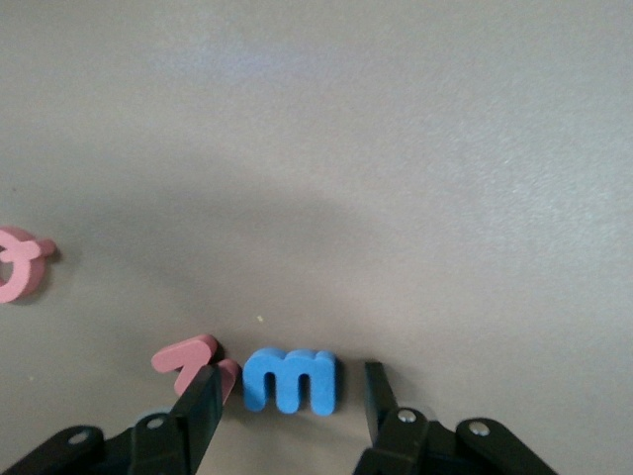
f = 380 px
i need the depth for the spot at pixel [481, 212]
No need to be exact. Somewhere near 6 in.
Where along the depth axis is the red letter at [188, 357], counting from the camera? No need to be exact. 6 in.
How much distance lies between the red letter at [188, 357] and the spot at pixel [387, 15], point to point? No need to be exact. roughly 6 in
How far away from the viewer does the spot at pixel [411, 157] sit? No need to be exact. Approximately 6 in.
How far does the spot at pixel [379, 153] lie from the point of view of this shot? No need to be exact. Roughly 6 in.
